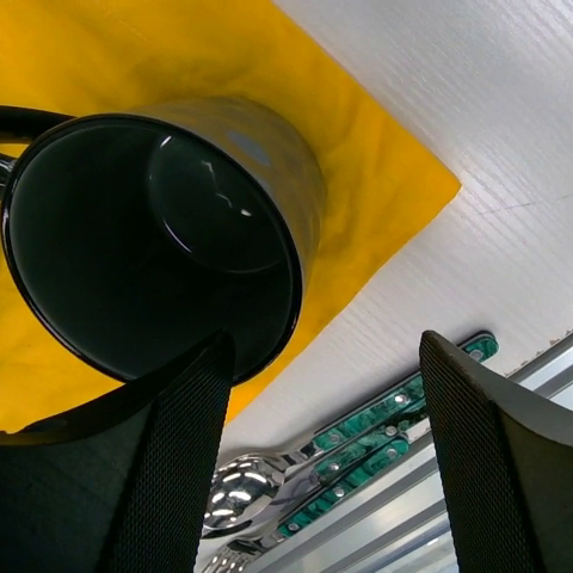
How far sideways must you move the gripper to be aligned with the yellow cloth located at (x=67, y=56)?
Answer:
Left 10.6 centimeters
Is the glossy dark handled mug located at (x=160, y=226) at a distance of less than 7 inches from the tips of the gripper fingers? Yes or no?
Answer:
Yes
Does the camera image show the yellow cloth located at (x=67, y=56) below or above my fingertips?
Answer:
Above
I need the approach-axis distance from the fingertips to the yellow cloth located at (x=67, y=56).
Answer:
11.0 centimeters
